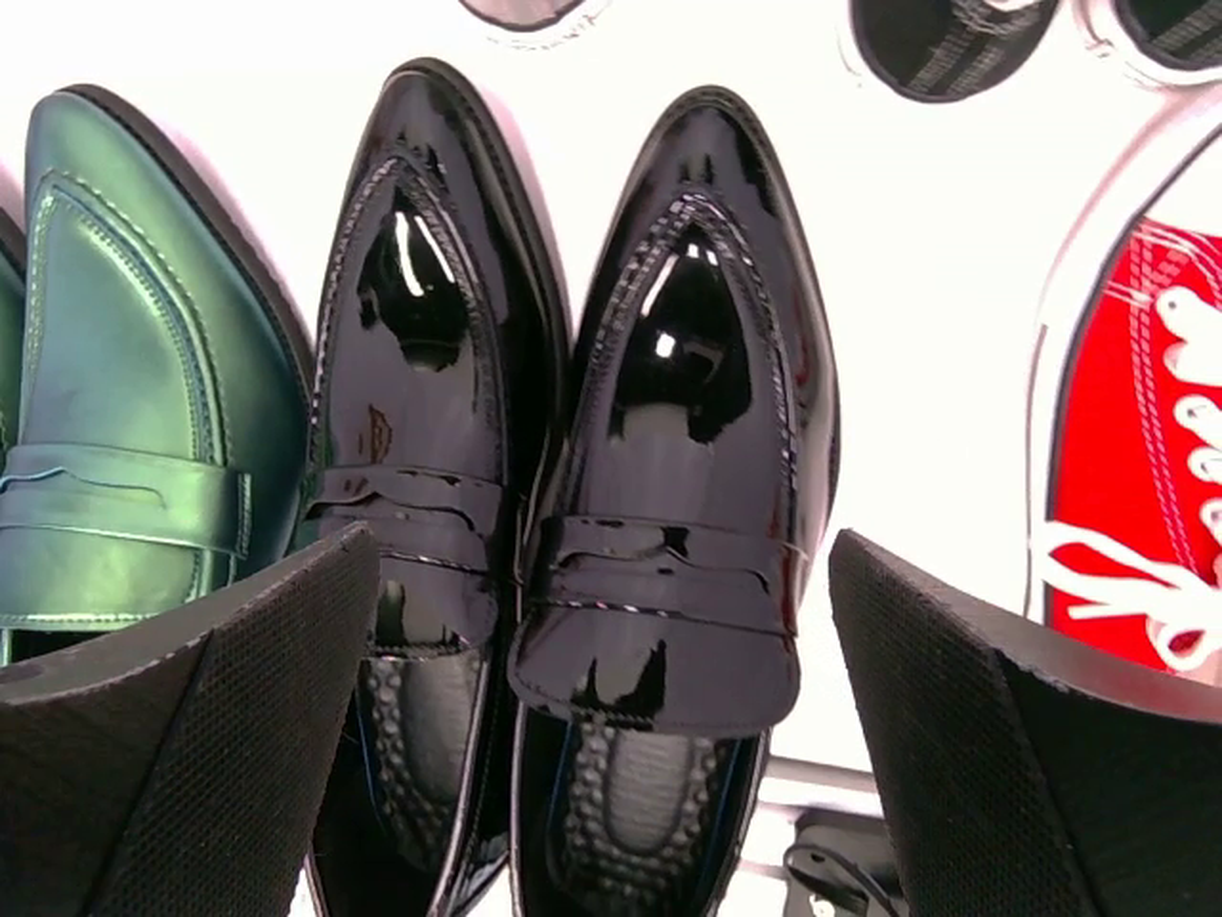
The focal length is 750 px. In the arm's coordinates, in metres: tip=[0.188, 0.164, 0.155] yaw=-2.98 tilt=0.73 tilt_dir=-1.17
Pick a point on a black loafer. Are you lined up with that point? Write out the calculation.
Black loafer: at (684, 507)
Spot straight below the gripper: (660, 473)
Offset right in the picture ≈ 0.008 m
Offset up in the picture ≈ -0.009 m
Picture right, in the arm's axes = (cos(yaw), sin(yaw)) = (cos(-2.98), sin(-2.98)) = (-0.987, -0.161)
Picture up, in the arm's axes = (-sin(yaw), cos(yaw)) = (0.161, -0.987)
Move = offset right × picture right + offset up × picture up = 0.008 × (-0.987, -0.161) + (-0.009) × (0.161, -0.987) = (-0.009, 0.008) m
Goal = tip + move = (0.188, 0.164) + (-0.009, 0.008) = (0.179, 0.172) m
Length of the move = √((-0.009)² + 0.008²) = 0.012 m
Lined up (within 0.02 m)? 0.012 < 0.02, so yes
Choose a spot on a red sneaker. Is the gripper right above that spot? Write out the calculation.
Red sneaker: at (1127, 383)
Spot straight below the gripper: (660, 473)
Offset right in the picture ≈ 0.137 m
Offset up in the picture ≈ 0.028 m
Picture right, in the arm's axes = (cos(yaw), sin(yaw)) = (cos(-2.98), sin(-2.98)) = (-0.987, -0.161)
Picture up, in the arm's axes = (-sin(yaw), cos(yaw)) = (0.161, -0.987)
Move = offset right × picture right + offset up × picture up = 0.137 × (-0.987, -0.161) + 0.028 × (0.161, -0.987) = (-0.131, -0.050) m
Goal = tip + move = (0.188, 0.164) + (-0.131, -0.050) = (0.057, 0.114) m
Length of the move = √((-0.131)² + (-0.050)²) = 0.140 m
Lined up (within 0.02 m)? 0.140 ≥ 0.02, so no
